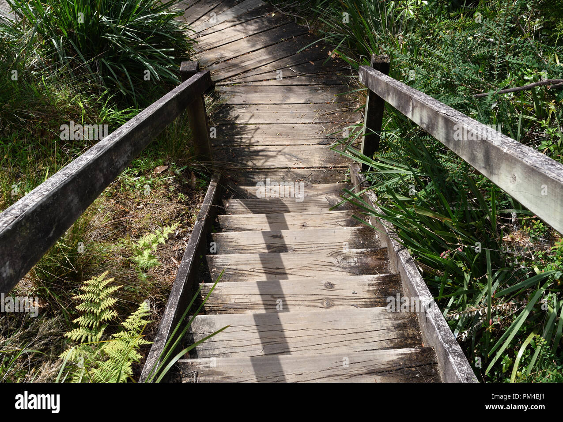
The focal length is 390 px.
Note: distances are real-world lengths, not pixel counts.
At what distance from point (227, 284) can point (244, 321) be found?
1.25 feet

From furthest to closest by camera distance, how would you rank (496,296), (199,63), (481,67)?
(199,63), (481,67), (496,296)

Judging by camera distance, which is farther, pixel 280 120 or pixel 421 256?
pixel 280 120

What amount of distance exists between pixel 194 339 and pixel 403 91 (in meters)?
2.06

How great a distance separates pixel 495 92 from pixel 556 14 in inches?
60.2

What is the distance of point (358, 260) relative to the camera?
9.49 feet

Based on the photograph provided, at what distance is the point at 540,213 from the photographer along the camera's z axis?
127 cm

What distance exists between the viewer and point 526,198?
4.38 feet

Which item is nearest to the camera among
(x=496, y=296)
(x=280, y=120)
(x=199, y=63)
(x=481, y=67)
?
(x=496, y=296)

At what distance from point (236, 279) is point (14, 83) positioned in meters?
2.79

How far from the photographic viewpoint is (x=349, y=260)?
290 cm

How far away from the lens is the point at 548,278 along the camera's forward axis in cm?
206

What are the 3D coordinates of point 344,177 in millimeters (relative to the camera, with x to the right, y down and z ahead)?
(691, -365, 4268)

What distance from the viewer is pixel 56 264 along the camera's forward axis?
7.84 feet

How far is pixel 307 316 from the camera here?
7.65 ft

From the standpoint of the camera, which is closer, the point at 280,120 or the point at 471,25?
the point at 471,25

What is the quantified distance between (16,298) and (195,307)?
3.42 ft

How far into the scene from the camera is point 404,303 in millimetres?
2417

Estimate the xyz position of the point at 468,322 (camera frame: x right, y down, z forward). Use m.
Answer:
(1.04, 0.62, 2.18)

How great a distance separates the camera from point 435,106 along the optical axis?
214 centimetres

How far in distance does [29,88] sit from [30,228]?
3.24 meters

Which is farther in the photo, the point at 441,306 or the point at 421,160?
the point at 421,160

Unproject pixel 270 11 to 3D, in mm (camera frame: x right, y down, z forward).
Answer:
(-218, -3790, 7393)
